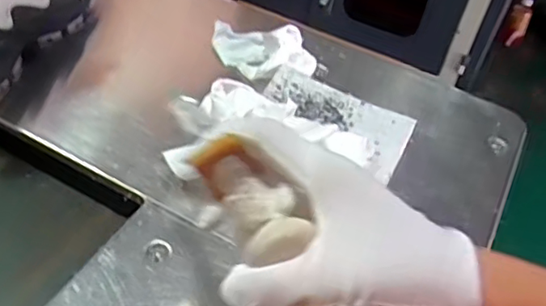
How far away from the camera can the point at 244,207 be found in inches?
10.67

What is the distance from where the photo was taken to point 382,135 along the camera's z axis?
50.9 cm

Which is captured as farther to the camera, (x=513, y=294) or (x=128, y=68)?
(x=128, y=68)

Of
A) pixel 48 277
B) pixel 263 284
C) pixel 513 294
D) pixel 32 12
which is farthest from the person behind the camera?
pixel 32 12

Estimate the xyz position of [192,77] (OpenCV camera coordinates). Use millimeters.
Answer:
(-92, -86, 665)

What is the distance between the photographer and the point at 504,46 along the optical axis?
2169mm

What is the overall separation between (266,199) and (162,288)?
0.508ft

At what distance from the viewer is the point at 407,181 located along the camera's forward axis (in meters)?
0.49

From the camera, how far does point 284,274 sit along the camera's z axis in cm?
25.7

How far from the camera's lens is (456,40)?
172.1 centimetres

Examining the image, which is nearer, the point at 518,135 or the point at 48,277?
the point at 48,277

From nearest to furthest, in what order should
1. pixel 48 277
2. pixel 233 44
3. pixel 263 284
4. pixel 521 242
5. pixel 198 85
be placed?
1. pixel 263 284
2. pixel 48 277
3. pixel 233 44
4. pixel 198 85
5. pixel 521 242

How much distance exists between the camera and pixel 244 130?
291 millimetres

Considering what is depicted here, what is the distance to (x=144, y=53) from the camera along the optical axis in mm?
675

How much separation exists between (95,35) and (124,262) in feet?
1.22

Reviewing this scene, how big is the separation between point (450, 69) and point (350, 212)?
1.49 meters

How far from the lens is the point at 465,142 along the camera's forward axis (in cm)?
54.5

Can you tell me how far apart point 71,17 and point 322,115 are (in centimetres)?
27.2

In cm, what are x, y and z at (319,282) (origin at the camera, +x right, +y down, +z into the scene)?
(2.0, 5.5, 25.7)

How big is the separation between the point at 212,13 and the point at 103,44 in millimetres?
137

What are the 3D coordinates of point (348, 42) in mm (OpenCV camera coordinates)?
(232, -343, 1817)

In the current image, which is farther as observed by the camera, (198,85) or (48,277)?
(198,85)

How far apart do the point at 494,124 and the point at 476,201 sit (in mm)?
105
